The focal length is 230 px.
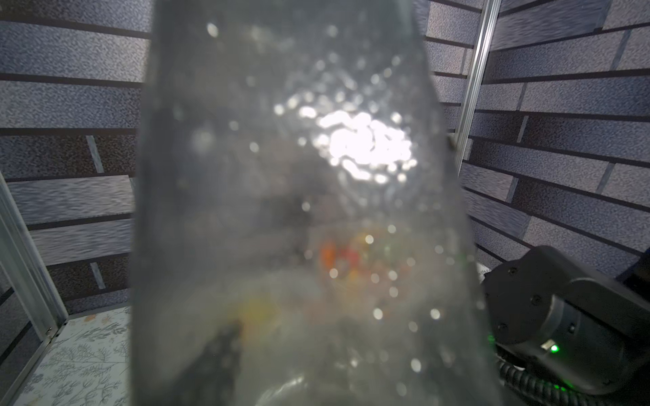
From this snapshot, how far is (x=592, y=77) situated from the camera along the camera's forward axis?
544 mm

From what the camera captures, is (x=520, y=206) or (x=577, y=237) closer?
(x=577, y=237)

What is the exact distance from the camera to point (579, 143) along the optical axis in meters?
0.57

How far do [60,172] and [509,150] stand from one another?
3.759 ft

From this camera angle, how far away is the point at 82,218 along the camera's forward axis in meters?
0.49

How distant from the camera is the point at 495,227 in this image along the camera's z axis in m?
0.78

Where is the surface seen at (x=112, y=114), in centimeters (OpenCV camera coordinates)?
(-43.6, -16.5, 45.8)

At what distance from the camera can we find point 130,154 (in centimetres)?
49.1

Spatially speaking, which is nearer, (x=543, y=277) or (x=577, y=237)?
(x=543, y=277)

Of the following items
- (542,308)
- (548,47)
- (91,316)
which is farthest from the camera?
(548,47)

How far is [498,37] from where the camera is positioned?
28.62 inches

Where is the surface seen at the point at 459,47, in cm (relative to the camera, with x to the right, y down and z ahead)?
(43.0, -47.5, 75.0)

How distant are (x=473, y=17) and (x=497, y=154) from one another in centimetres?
41.9

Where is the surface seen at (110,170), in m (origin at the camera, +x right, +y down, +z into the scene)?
(-0.467, -0.063, 0.486)

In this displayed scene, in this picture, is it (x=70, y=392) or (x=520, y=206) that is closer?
(x=70, y=392)

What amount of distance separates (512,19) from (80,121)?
113.2cm

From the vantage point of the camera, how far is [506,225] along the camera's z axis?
751 millimetres

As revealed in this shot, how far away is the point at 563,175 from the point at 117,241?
1.14 metres

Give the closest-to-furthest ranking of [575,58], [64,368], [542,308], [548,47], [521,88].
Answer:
[542,308] < [64,368] < [575,58] < [548,47] < [521,88]

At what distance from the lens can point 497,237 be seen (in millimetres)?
781

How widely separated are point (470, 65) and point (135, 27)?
936 mm

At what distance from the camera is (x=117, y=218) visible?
52.1 cm

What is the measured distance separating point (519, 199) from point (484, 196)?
0.11 meters
